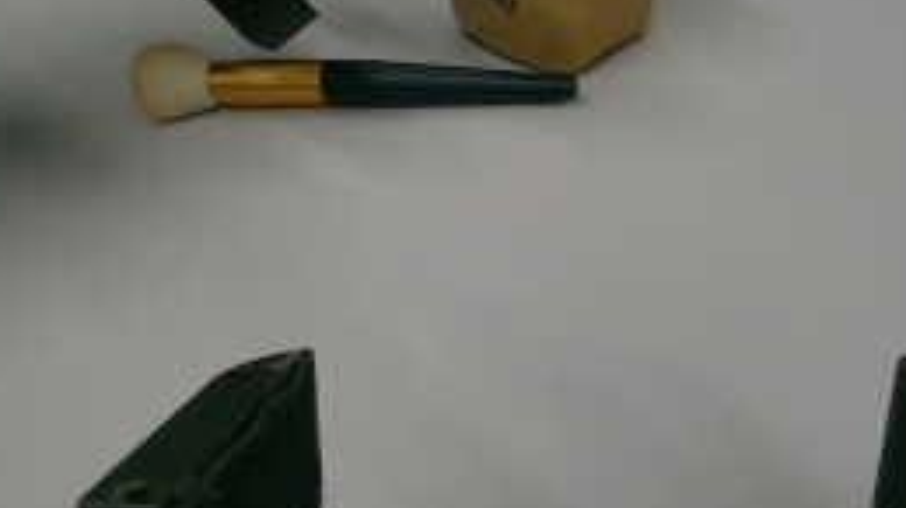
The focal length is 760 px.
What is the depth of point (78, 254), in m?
0.26
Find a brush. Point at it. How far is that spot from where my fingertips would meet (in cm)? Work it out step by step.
Where the fingertips would meet: at (584, 380), depth ≈ 11.2 cm
Brush: at (187, 82), depth ≈ 29.8 cm
Ahead = object depth − fingertip depth = 29.8 − 11.2 = 18.6 cm
Right of the fingertips ≈ -14.2 cm
Down from the fingertips ≈ -10.6 cm
Straight-line distance = √(ahead² + right² + down²) = √(18.6² + (-14.2)² + (-10.6)²) = 25.7 cm
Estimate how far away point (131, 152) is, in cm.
30.1
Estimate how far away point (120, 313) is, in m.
0.24
